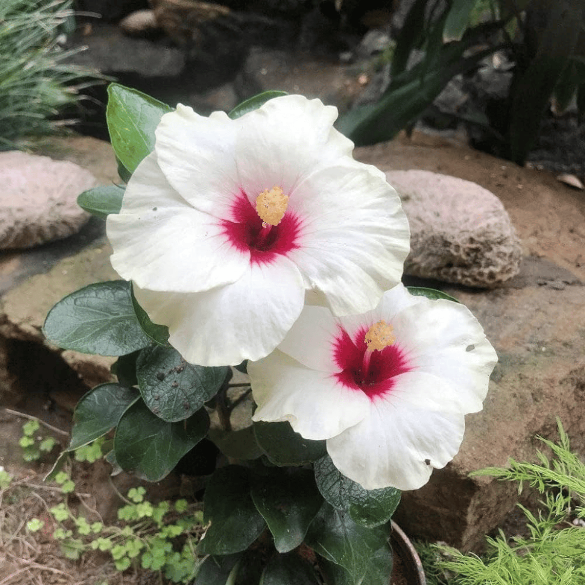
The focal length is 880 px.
**For a two-finger grasp, how wide is the pollen-covered stamen at (376, 342)?**
1.1 centimetres

**How much is the width of the green leaf at (96, 321)?**
3.7 centimetres

**Hey, how wide's the hibiscus flower at (254, 228)?**
12.6 centimetres

**what is distance between the pollen-covered stamen at (376, 342) and the white petal at (230, 315)**
7.4 centimetres

**What's the grasp width for the red flower center at (259, 233)?**
3.6 centimetres

